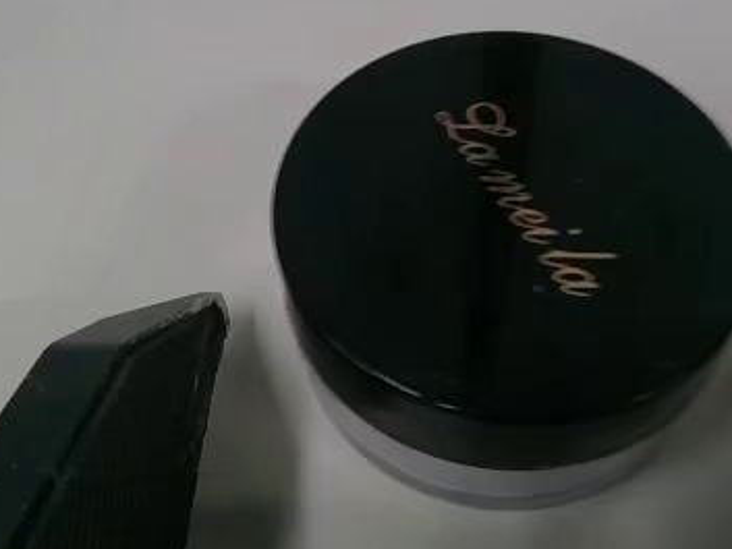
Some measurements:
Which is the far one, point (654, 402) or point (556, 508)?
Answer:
point (556, 508)
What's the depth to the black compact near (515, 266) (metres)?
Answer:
0.081
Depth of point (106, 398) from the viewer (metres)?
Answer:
0.069
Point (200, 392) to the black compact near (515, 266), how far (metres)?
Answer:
0.036
